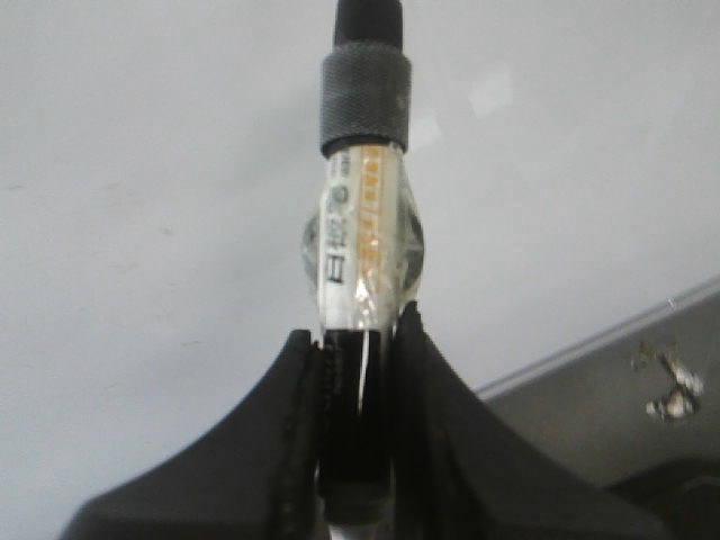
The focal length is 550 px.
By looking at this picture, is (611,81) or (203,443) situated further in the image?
(611,81)

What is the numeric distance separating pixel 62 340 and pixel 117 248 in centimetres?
5.9

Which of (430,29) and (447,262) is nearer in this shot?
(430,29)

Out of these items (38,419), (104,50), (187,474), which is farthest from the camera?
(38,419)

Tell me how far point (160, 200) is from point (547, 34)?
0.539 ft

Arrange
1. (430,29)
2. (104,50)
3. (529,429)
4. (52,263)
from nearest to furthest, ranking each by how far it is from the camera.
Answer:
(104,50), (430,29), (52,263), (529,429)

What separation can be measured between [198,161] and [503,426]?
163mm

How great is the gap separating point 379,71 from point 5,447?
288mm

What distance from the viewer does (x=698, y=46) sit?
0.240 meters

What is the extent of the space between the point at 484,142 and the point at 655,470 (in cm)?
94.3

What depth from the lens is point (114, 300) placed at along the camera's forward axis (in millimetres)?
243

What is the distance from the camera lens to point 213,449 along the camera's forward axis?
2.86 inches

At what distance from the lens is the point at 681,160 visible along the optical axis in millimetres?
283

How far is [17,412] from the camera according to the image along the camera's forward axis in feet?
0.892

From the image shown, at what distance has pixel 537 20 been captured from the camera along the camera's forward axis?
0.693ft

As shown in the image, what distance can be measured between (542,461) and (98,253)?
0.660 ft

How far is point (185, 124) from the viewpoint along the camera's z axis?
0.200 meters

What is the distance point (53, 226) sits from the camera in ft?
0.694

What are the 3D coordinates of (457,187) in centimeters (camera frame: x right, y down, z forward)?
(4.4, -2.7, 25.4)

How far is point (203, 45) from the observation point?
18.4 centimetres

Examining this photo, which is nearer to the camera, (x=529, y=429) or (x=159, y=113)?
(x=159, y=113)

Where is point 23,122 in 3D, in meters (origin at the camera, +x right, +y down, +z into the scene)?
(-0.112, -0.041, 0.184)

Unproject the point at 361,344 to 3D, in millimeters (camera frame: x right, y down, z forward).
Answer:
(0, 20, 110)
